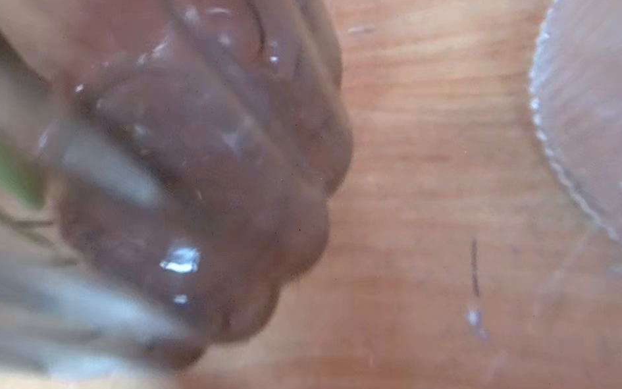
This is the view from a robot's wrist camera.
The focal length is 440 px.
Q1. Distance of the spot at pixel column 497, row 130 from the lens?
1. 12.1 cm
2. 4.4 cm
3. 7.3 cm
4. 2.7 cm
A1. 1

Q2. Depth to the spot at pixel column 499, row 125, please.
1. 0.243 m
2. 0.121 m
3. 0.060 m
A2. 2

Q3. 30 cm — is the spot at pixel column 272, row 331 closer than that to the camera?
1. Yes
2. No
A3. 1

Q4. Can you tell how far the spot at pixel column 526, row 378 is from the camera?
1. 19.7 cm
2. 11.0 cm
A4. 2

